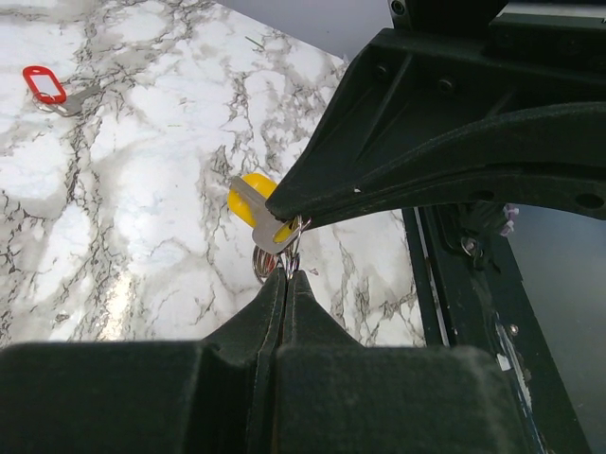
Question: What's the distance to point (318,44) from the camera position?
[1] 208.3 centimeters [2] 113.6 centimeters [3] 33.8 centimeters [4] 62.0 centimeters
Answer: 4

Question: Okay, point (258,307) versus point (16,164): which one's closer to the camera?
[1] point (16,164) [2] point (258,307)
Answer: 2

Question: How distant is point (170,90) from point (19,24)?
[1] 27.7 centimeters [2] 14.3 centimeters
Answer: 2

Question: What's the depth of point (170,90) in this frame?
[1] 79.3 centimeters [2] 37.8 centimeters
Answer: 2

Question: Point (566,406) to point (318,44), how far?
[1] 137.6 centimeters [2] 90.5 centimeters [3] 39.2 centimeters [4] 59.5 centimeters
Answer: 4

